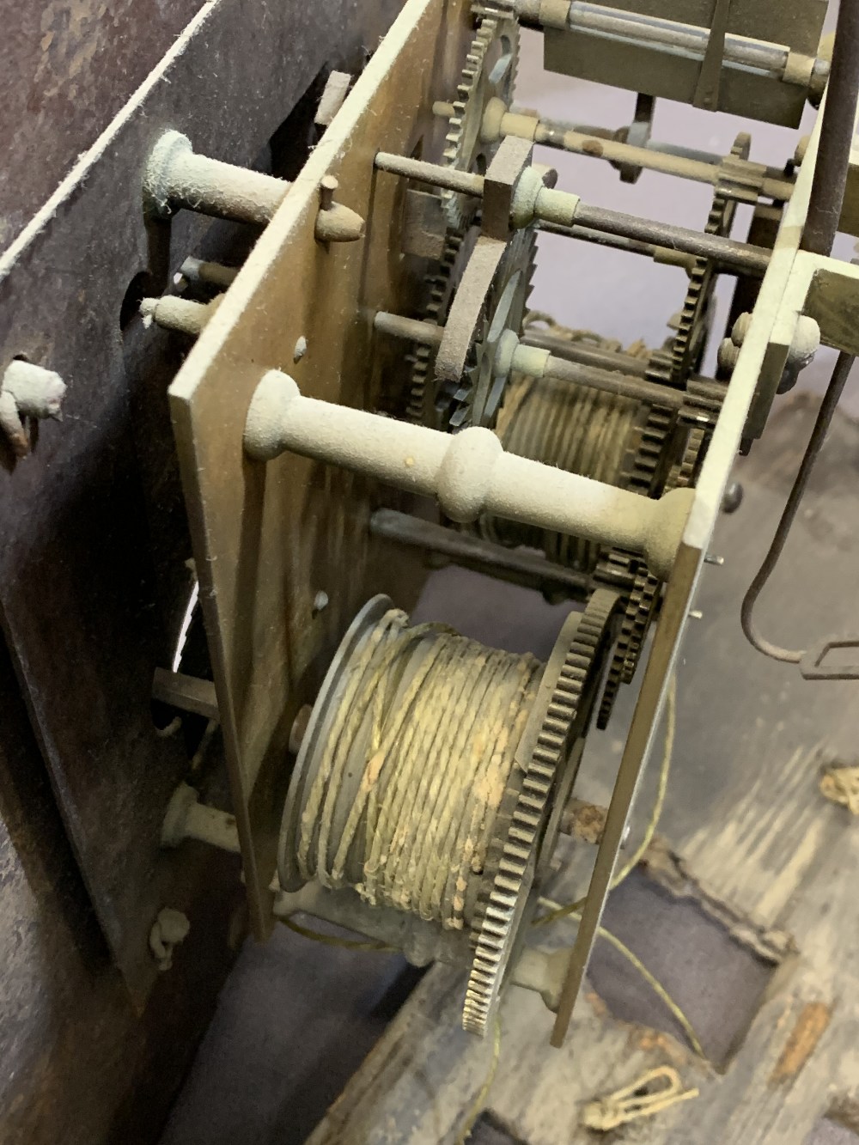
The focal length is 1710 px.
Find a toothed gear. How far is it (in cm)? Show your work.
Position in the image: (535, 812)
Edges: (470, 1032), (604, 588)
Apparent span = √((604 − 470)² + (1032 − 588)²) = 464 px
Physical span ≈ 6.3 cm
Distance from the camera = focal length × physical span ÷ apparent span = 1710 × 6.3 ÷ 464 = 23.2 cm
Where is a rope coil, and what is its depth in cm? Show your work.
Position in the image: (415, 770)
Edges: (376, 904), (453, 632)
Apparent span = √((453 − 376)² + (904 − 632)²) = 283 px
Physical span ≈ 4.0 cm
Distance from the camera = focal length × physical span ÷ apparent span = 1710 × 4.0 ÷ 283 = 24.2 cm
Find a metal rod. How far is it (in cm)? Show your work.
Position in the image: (464, 473)
Edges: (247, 411), (680, 535)
Apparent span = √((680 − 247)² + (535 − 411)²) = 450 px
Physical span ≈ 5.3 cm
Distance from the camera = focal length × physical span ÷ apparent span = 1710 × 5.3 ÷ 450 = 20.1 cm
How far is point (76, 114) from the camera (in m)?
0.20
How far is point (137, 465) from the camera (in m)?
0.23
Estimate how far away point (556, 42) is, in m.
0.27
